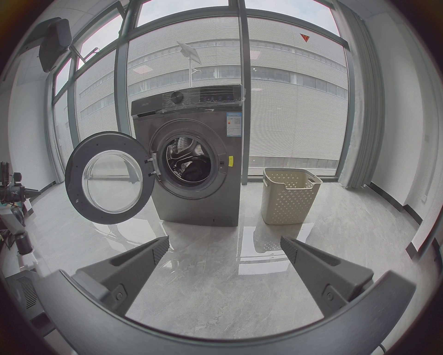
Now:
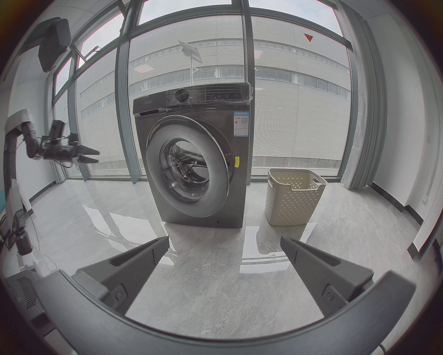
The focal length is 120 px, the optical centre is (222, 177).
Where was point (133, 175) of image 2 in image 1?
[132, 175]
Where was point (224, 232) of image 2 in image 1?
[220, 230]
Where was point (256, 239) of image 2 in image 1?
[253, 238]
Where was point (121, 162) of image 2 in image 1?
[120, 162]
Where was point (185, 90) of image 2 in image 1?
[180, 92]
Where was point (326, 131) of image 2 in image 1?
[323, 131]
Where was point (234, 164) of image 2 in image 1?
[228, 163]
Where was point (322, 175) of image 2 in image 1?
[319, 175]
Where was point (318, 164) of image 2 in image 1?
[318, 164]
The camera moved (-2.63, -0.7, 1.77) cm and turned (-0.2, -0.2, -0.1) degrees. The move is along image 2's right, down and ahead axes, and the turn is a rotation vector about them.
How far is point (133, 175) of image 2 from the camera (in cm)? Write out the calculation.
Match in image 1: (132, 175)
Lens distortion: too large to triangulate
Depth ≈ 136.6 cm
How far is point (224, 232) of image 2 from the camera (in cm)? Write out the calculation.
Match in image 1: (220, 230)
Lens distortion: small
Corrected for the turn = (220, 230) rotated by (0.2, 0.2, 0.1) degrees = (220, 229)
Shift in x = 220 - 224 = -4 px, too small to triangulate
Depth ≈ 75.9 cm
